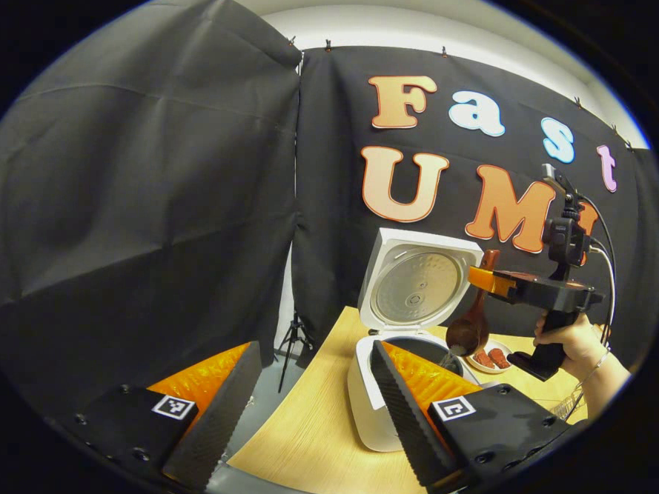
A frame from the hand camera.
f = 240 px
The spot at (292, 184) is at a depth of 96.1cm.
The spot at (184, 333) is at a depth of 51.6cm.
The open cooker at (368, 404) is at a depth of 29.7cm.
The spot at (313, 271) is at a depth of 109.0cm.
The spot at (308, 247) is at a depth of 106.5cm.
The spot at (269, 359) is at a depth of 122.1cm.
